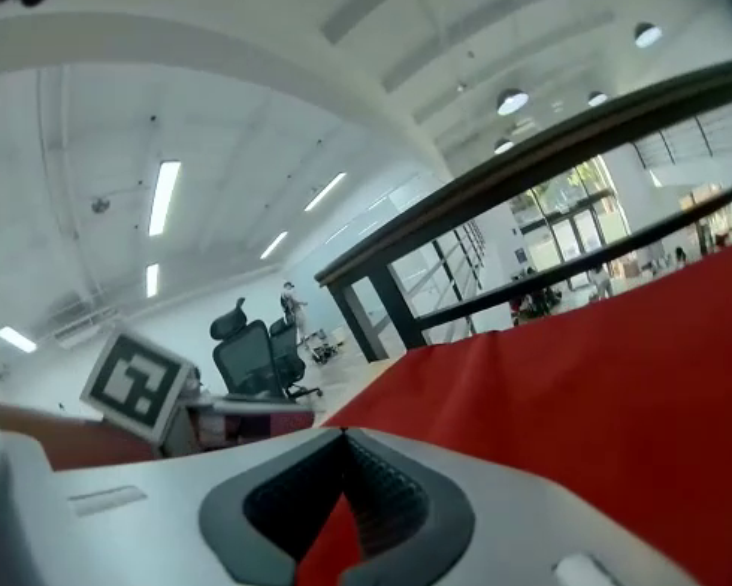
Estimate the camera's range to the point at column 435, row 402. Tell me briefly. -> About 0.26 m.
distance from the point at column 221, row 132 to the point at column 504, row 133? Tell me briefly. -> About 6.14 m, straight-line.
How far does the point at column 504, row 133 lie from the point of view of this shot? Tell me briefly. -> The camera is 4.71 m from the point at column 504, row 133.
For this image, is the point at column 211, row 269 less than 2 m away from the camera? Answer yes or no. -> No
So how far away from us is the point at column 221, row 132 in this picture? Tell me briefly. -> 2.47 m or so.
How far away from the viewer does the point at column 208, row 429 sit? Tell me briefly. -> Somewhere near 0.11 m.
